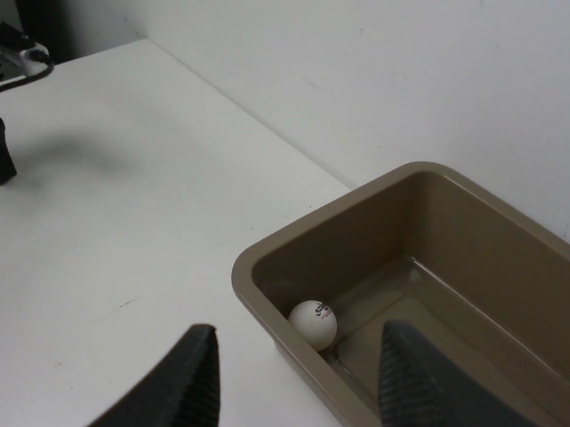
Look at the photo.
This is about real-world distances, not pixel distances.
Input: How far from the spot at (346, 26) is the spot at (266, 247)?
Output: 0.233 m
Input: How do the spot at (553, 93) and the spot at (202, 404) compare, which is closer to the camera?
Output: the spot at (202, 404)
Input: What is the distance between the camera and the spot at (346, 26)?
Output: 0.501 m
